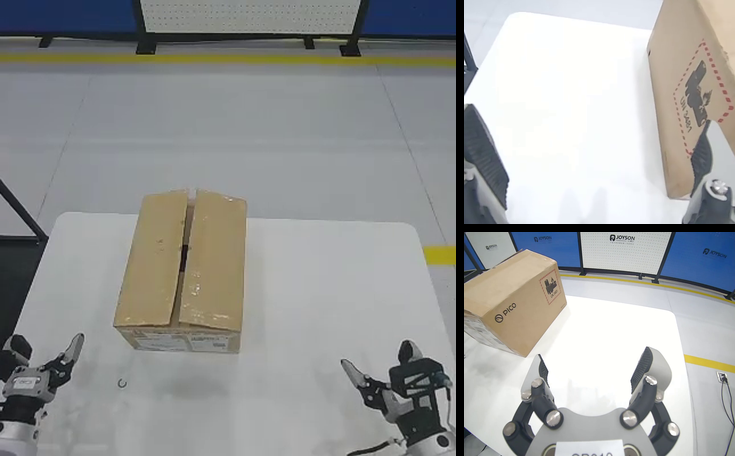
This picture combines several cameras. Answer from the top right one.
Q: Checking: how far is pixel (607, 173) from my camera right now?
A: 0.288 meters
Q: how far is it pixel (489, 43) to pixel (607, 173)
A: 1.367 meters
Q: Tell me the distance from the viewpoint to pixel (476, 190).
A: 0.080 meters
